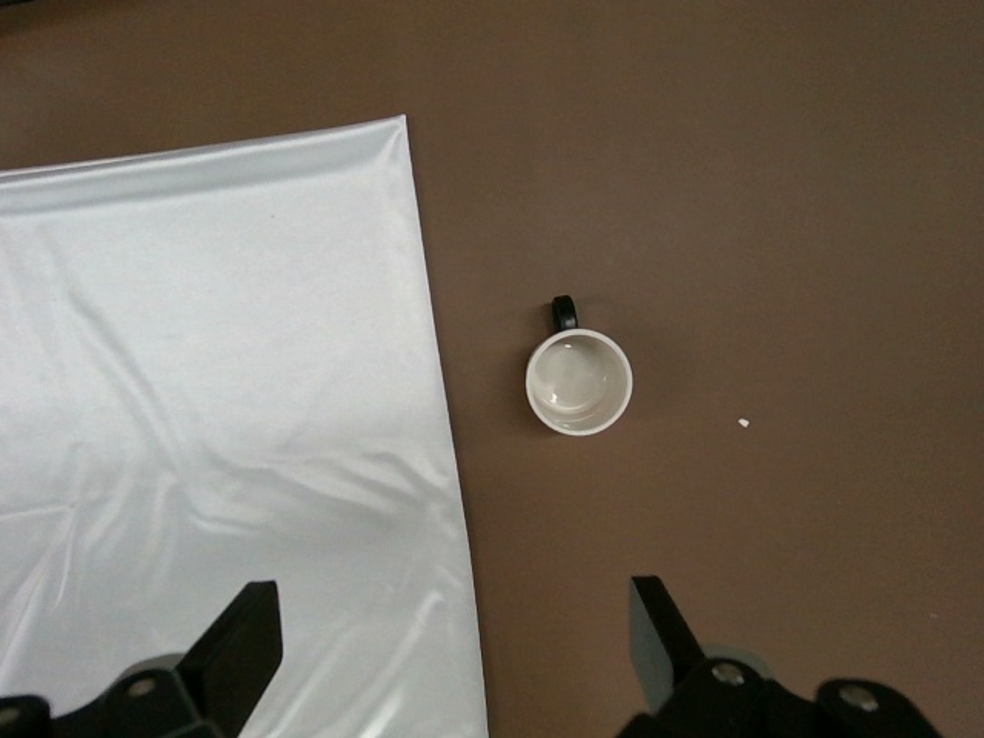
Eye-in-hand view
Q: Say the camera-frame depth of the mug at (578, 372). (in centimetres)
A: The mug at (578, 372) sits about 60.9 cm away.
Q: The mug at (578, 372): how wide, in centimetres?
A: About 10.4 cm across.
